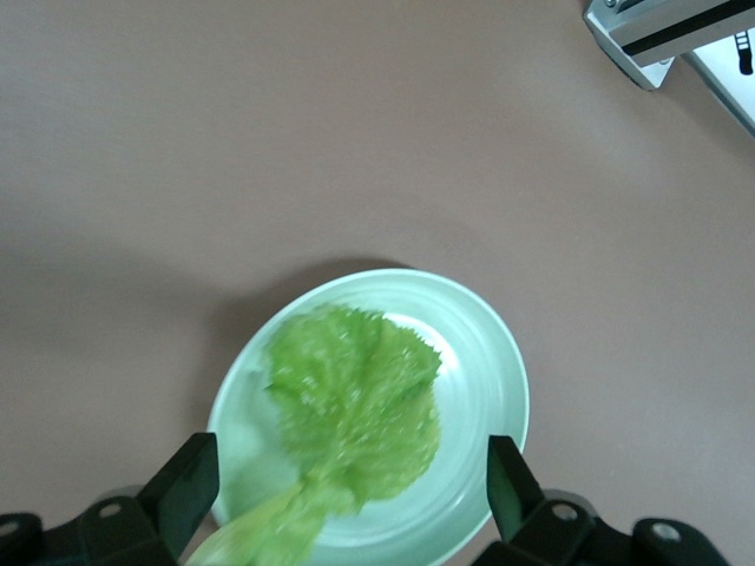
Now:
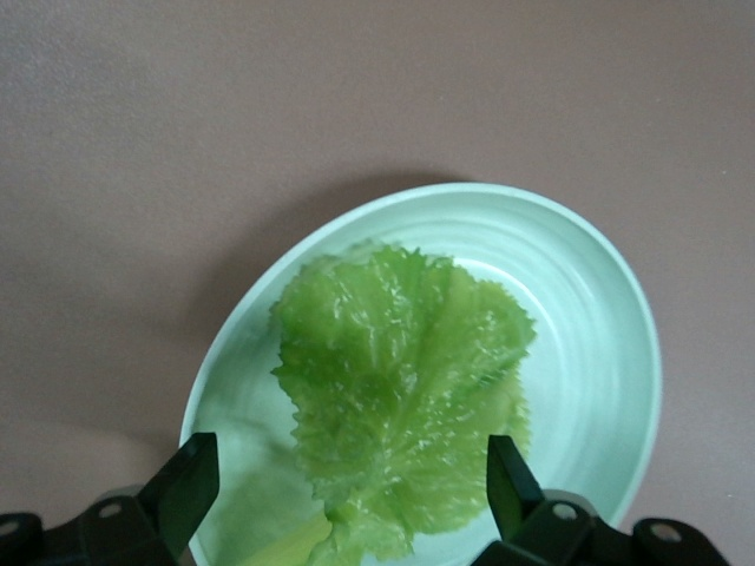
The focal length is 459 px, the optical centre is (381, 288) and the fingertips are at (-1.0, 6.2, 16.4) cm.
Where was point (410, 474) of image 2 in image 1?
[357, 458]
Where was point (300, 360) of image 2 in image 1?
[282, 381]
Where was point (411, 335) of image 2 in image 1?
[355, 364]
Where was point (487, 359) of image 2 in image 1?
[405, 378]
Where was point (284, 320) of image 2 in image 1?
[272, 356]
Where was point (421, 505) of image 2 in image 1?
[365, 479]
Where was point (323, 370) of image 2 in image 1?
[298, 387]
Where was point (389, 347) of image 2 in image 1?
[340, 372]
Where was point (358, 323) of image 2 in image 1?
[318, 357]
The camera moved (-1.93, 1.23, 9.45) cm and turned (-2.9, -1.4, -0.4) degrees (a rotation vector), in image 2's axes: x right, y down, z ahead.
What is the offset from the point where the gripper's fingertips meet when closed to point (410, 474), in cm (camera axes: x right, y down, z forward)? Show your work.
In image 1: (357, 458)
Lens distortion: small
With the camera's turn undone = (357, 458) rotated by (2.9, 1.4, 0.4) degrees = (367, 432)
Shift in x = 367 - 410 = -43 px
Pixels from centre = 367 - 381 = -14 px
Depth = (focal length × move right - pixels from centre × move ahead) / shift = (459 × (-1.93) - (-14) × 9.45) / (-43) = (-885.87 - (-132.3)) / (-43) = -753.57 / (-43) = 17.5 cm
Right of the camera = (x - centre x) × depth / focal length = (410 - 381) × 17.5 / 459 = 1.1 cm
Down from the camera = (y - centre y) × depth / focal length = (474 - 288) × 17.5 / 459 = 7.1 cm
Offset = (right, down, depth) - fingertips = (1.1, 7.1, 17.5) - (-1.0, 6.2, 16.4) = (2.1, 0.9, 1.1) cm
Between the fingers? maybe
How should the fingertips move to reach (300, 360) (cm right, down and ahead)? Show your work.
In image 1: (282, 381)
Lens distortion: small
With the camera's turn undone = (282, 381) rotated by (2.9, 1.4, 0.4) degrees = (294, 356)
Shift in x = 294 - 300 = -6 px, too small to triangulate
Depth ≈ 16.1 cm
Right of the camera = (x - centre x) × depth / focal length = (300 - 381) × 16.1 / 459 = -2.8 cm
Down from the camera = (y - centre y) × depth / focal length = (360 - 288) × 16.1 / 459 = 2.5 cm
Offset = (right, down, depth) - fingertips = (-2.8, 2.5, 16.1) - (-1.0, 6.2, 16.4) = (-1.8, -3.7, -0.3) cm
Between the fingers? no
